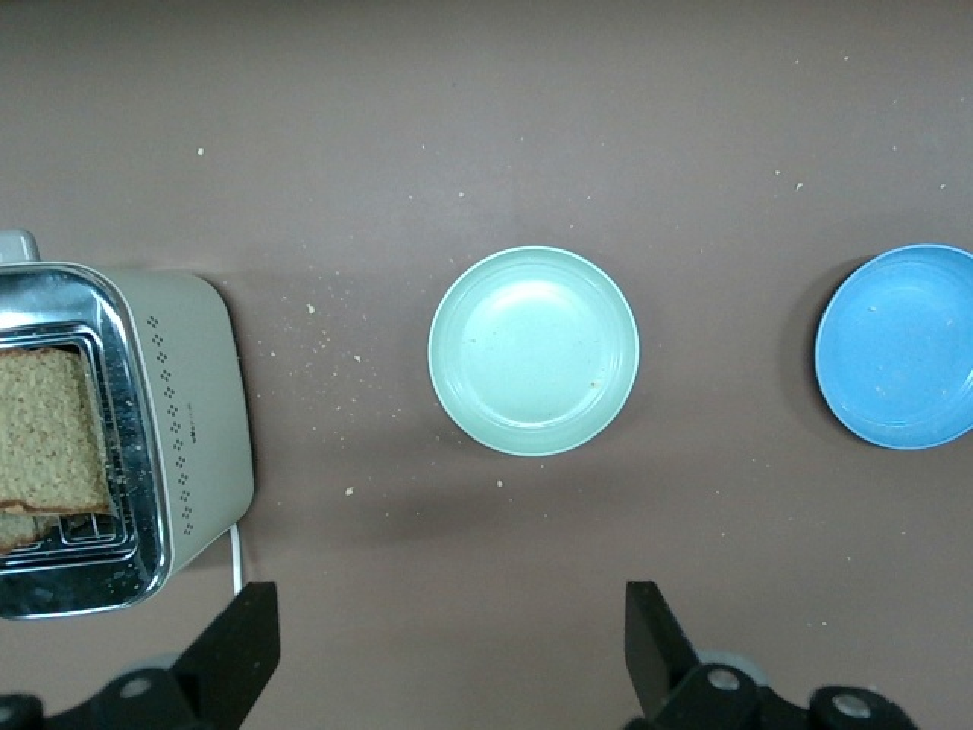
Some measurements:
[request] Would carrying the slice to the mint-green plate near (x=535, y=333) move it farther from the camera or closer to the camera? Answer in JSON.
[reply] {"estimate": "farther"}
[request] Is the gripper positioned right of where the mint-green plate near (x=535, y=333) is? Answer in JSON.
[reply] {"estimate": false}
[request] In the picture, would the mint-green plate near (x=535, y=333) be moved right or left to get to the slice? Answer in JSON.
[reply] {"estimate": "left"}
[request] For the mint-green plate near (x=535, y=333) to reach the slice, which vertical direction in the image does it need to move? Answer in JSON.
[reply] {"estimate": "down"}
